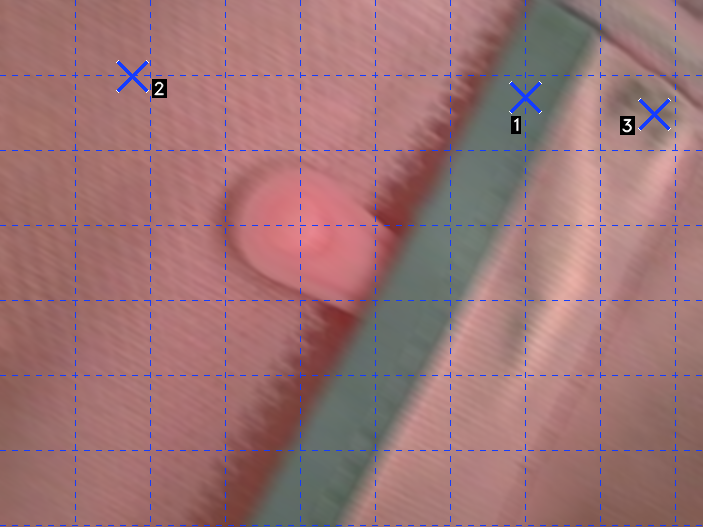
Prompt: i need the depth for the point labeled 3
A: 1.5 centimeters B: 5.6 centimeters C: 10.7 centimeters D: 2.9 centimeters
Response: C

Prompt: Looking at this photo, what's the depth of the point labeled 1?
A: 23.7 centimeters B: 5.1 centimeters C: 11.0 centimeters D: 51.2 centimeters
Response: C

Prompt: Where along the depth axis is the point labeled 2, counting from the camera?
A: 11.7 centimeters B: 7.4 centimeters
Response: A

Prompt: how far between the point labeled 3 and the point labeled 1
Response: 1.5 centimeters

